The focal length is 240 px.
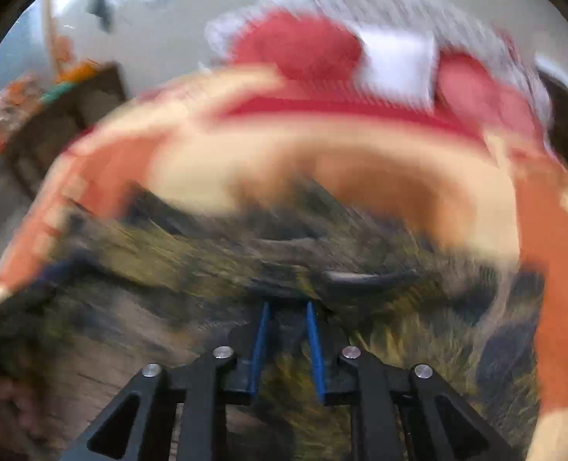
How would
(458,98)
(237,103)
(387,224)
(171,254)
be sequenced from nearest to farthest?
(387,224) < (171,254) < (237,103) < (458,98)

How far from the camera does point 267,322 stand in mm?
103

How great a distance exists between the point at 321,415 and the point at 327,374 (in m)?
0.041

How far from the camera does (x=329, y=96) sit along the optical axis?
0.247m

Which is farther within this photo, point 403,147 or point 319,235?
point 403,147

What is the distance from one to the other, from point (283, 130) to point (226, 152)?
4.9 centimetres

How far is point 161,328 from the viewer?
0.401ft

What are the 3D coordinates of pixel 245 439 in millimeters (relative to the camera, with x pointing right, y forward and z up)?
(-20, 80, -99)

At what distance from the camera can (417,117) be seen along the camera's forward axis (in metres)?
0.202

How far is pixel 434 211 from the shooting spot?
116mm

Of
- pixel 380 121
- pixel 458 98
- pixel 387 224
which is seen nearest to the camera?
pixel 387 224

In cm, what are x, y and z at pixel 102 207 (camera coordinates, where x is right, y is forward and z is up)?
(-19.4, 19.8, 2.8)

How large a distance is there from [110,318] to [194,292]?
0.250ft

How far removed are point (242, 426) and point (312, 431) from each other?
0.111 feet

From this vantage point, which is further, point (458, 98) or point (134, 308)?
point (458, 98)

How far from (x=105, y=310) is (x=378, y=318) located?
0.596 feet

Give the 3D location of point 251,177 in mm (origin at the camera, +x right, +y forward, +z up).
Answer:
(-22, 159, 36)

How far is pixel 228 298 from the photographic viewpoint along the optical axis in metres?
0.125

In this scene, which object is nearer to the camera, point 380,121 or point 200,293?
point 200,293

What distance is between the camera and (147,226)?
16.2 centimetres

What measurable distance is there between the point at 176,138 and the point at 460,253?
0.259m

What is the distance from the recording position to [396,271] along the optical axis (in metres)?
0.098

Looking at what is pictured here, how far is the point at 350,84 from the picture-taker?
45.4 centimetres
